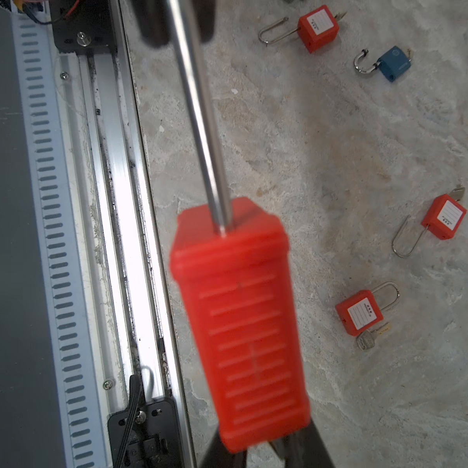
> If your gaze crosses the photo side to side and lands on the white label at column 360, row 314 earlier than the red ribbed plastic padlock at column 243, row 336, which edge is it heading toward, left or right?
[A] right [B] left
B
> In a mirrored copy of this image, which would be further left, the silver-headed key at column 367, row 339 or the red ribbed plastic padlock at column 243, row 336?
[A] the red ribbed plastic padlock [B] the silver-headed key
B
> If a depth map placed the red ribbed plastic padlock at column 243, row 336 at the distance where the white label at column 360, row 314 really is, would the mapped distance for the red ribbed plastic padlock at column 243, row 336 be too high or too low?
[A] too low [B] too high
B
